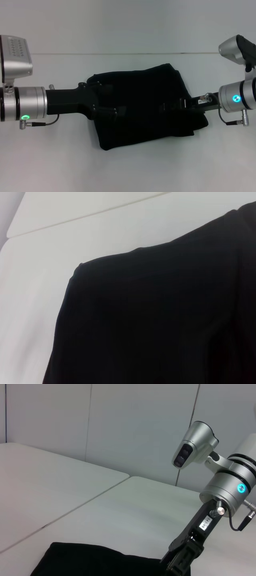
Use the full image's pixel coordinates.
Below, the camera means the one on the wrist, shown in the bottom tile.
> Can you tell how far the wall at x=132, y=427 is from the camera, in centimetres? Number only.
88.1
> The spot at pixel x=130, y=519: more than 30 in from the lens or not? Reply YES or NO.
NO
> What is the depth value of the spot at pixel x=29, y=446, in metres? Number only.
1.050
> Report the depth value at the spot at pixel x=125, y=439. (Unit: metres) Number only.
0.901
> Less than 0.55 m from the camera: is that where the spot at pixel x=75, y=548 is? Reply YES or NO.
YES
